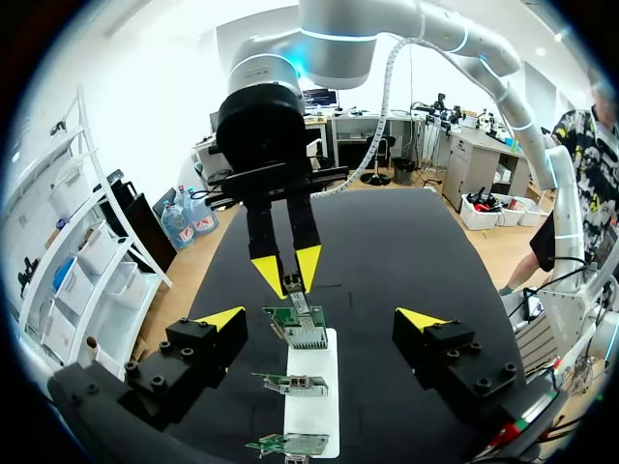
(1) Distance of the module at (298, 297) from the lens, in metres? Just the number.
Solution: 0.180
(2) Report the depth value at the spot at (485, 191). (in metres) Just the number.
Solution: 1.494
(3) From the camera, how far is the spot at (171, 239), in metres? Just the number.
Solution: 1.647
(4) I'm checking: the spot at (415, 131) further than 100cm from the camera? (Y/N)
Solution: Y
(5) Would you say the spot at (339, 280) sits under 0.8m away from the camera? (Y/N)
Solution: Y
